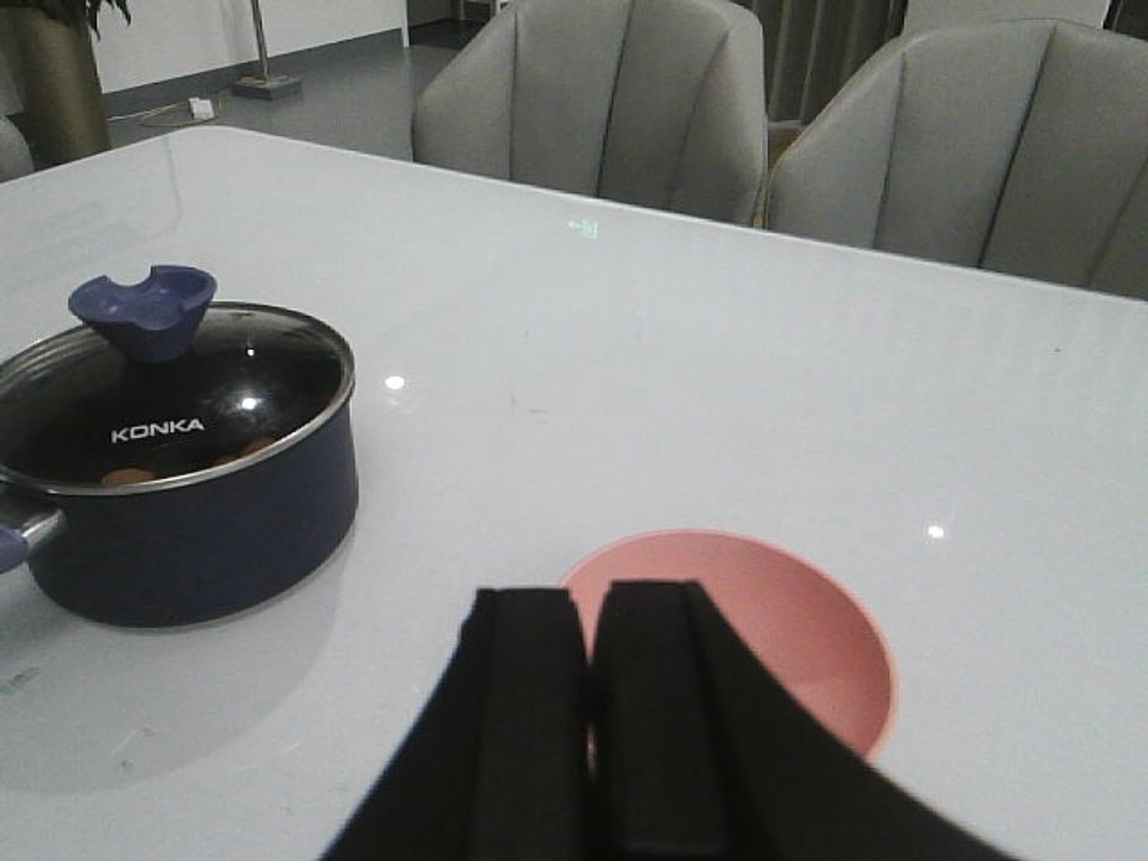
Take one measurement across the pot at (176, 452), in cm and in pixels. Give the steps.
True size ≈ 16.4 cm
Edge pixels: (178, 268), (178, 623)
Size in the image = 623 - 268 = 355 px
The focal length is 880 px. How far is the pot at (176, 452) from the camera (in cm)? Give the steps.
Depth = focal length · true size / size in the image = 880 · 16.4 / 355 = 40.7 cm
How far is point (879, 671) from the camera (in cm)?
34.0
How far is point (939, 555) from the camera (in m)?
0.473
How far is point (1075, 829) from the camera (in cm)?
34.2
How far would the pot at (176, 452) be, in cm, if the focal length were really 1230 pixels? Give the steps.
Depth = focal length · true size / size in the image = 1230 · 16.4 / 355 = 56.8 cm
